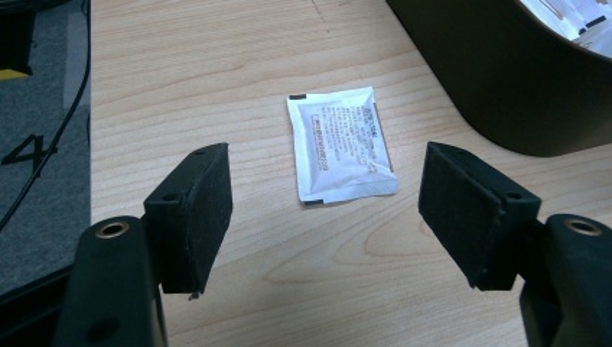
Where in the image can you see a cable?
[61,129]

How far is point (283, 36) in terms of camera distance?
21.1cm

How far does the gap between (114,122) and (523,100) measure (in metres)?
0.211

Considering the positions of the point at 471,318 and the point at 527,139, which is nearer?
the point at 471,318

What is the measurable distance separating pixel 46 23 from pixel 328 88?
4.846 ft

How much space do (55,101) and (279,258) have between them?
1.187 meters

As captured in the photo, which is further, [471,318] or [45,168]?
[45,168]

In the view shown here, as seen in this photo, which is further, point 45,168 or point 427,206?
point 45,168

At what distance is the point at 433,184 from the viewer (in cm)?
10.0

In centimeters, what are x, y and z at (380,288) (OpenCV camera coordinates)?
(3.2, 5.0, 13.6)

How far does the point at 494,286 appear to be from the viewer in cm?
7.9

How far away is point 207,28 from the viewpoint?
0.212 metres

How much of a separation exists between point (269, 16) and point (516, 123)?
171 millimetres

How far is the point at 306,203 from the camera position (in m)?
0.153

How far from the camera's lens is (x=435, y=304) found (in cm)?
13.4

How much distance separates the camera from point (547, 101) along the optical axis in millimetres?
143

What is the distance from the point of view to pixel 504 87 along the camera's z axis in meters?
0.154

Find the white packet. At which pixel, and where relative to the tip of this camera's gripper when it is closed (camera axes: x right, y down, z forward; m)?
(339,145), offset (0.008, -0.017, 0.055)

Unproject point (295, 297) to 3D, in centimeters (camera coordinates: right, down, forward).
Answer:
(-0.5, 5.2, 13.2)
